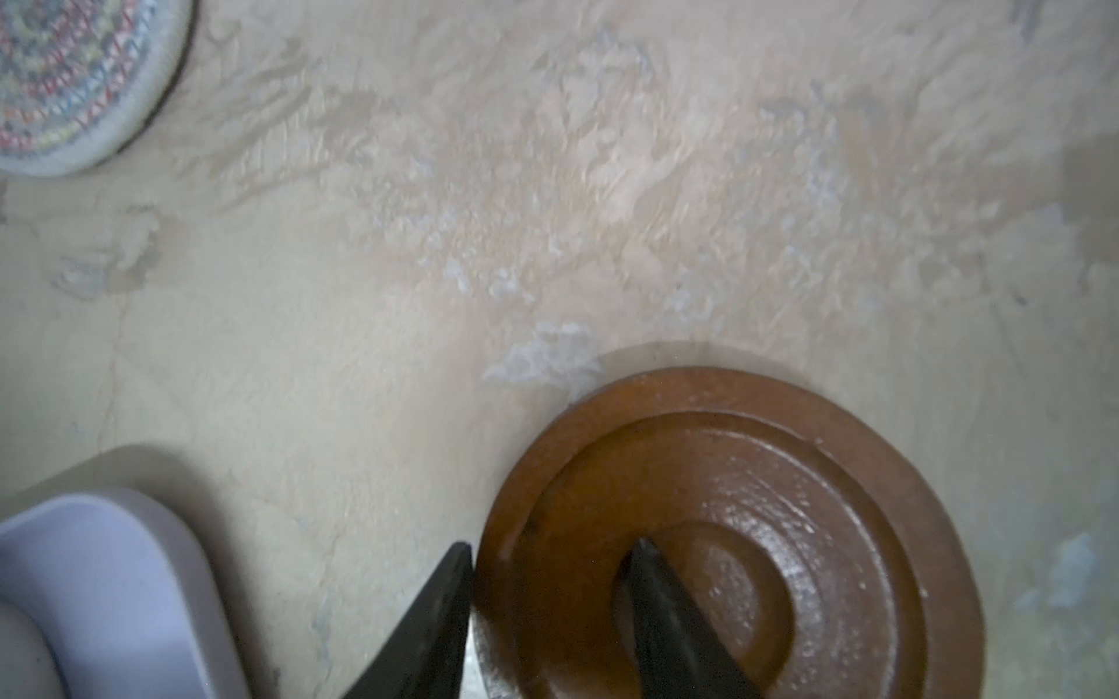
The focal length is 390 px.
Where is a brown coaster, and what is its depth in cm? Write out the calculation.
Pixel: (798, 525)
Endpoints: (484, 533), (954, 533)
Apparent size = 954 - 484 = 470 px
True size: about 10.0 cm
Distance = focal length * true size / apparent size = 390 * 10.0 / 470 = 8.3 cm
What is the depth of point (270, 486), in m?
0.118
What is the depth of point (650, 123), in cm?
10.3
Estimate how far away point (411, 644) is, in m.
0.064
